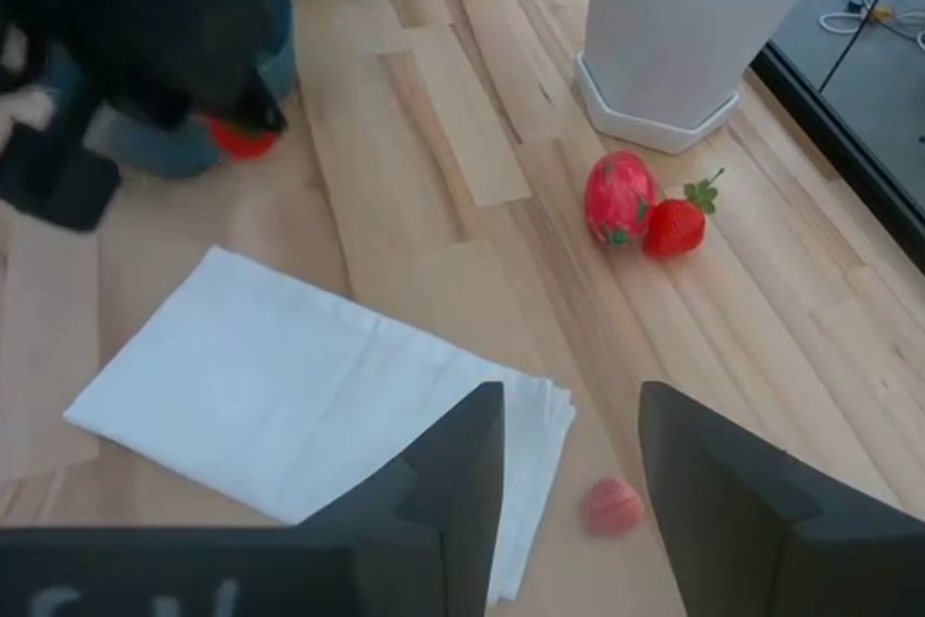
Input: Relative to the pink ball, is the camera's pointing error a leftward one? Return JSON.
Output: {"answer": "yes"}
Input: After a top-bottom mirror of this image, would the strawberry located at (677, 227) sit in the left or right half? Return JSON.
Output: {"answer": "right"}
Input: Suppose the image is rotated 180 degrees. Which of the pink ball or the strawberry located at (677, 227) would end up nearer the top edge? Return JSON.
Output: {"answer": "the pink ball"}
